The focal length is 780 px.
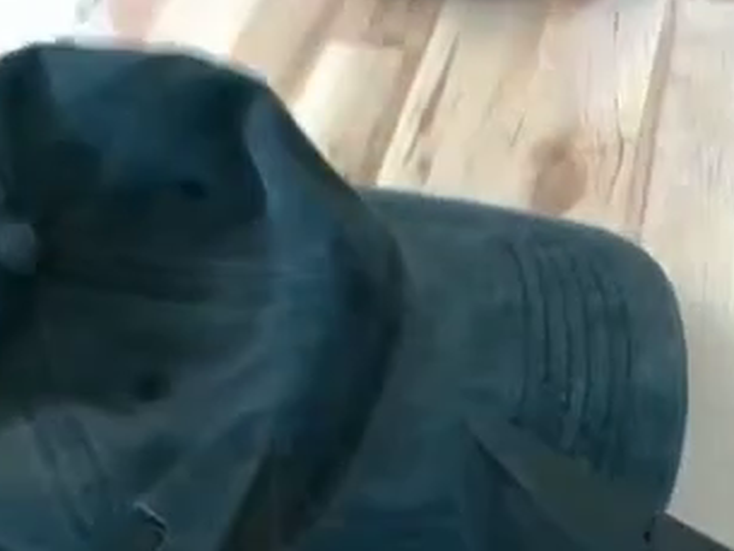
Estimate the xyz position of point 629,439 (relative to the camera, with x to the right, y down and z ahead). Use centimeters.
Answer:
(6.3, 4.0, 19.0)

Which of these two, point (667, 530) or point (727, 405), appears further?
point (727, 405)

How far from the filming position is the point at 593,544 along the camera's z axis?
0.069 meters

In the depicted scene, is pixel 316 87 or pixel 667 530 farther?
pixel 316 87

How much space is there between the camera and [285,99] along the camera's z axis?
32.4 cm

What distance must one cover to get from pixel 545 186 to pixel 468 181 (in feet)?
0.090

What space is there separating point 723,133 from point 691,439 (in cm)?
11.8

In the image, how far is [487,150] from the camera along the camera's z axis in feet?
0.981

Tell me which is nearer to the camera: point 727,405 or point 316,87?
point 727,405

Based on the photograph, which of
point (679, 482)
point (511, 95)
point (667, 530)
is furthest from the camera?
point (511, 95)

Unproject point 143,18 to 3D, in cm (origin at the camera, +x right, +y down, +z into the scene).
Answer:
(-10.7, -12.2, 37.0)

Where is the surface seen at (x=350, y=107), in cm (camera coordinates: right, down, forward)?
(-0.8, -6.8, 32.0)

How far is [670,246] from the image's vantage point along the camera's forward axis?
0.267 metres

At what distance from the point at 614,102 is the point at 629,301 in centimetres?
12.5

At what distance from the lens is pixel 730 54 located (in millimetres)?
307

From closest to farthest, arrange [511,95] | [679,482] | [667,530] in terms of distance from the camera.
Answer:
[667,530]
[679,482]
[511,95]

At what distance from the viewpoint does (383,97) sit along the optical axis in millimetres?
321

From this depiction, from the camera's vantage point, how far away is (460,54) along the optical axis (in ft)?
1.075

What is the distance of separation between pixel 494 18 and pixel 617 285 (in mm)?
171

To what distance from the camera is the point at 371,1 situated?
0.353 metres

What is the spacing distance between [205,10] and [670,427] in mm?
278

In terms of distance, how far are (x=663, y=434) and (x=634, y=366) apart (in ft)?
0.058

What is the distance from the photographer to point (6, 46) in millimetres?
374
